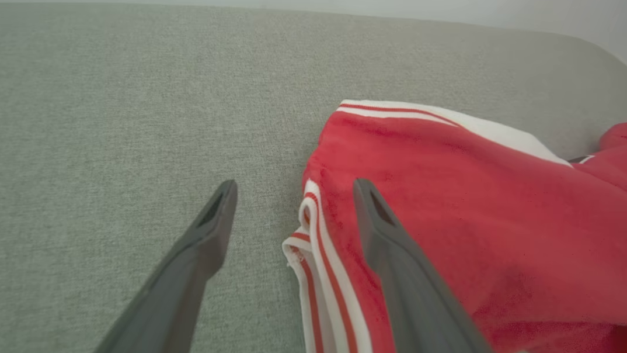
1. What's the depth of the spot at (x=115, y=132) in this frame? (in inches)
6.6 in
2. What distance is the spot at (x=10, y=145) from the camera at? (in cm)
14.7 cm
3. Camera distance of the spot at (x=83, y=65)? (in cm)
19.7 cm
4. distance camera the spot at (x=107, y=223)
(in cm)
13.7 cm
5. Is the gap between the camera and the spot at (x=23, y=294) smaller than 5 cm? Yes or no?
no
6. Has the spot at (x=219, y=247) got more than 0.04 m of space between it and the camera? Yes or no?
yes
